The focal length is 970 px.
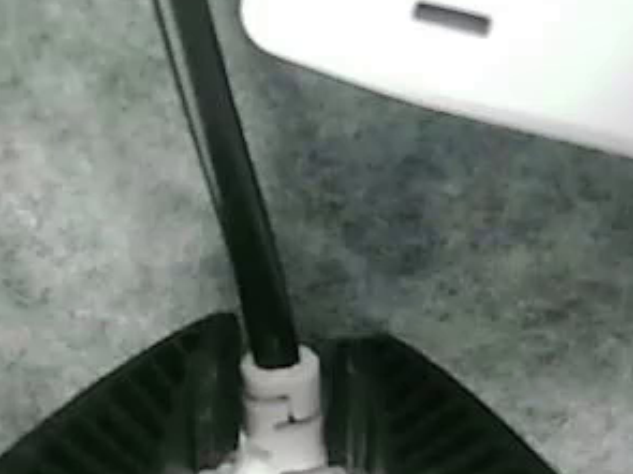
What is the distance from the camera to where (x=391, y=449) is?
0.343ft

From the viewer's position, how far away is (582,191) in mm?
119

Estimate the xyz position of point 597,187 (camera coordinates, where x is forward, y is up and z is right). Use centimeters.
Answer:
(11.9, 0.6, 3.4)

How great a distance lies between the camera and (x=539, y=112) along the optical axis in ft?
0.323

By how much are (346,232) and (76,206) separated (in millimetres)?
34

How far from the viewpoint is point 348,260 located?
125 millimetres

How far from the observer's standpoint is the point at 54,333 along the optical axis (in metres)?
0.131

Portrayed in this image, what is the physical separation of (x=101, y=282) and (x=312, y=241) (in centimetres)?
2.8

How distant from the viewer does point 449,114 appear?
0.375ft

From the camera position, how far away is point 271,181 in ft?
0.397

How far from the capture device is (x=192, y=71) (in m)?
0.103

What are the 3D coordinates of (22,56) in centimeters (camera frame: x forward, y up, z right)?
(11.3, 2.1, -3.5)

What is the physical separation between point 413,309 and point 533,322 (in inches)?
0.61

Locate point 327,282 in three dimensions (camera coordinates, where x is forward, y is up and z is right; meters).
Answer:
(0.127, -0.006, 0.001)

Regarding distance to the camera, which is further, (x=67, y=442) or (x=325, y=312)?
(x=325, y=312)

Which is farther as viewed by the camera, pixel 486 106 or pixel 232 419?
pixel 232 419

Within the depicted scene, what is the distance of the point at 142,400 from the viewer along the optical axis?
11.0 centimetres

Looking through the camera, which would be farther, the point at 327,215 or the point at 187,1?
the point at 327,215

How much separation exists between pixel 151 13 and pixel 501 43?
41mm

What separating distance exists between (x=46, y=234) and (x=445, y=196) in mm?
51

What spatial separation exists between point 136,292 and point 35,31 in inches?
1.42
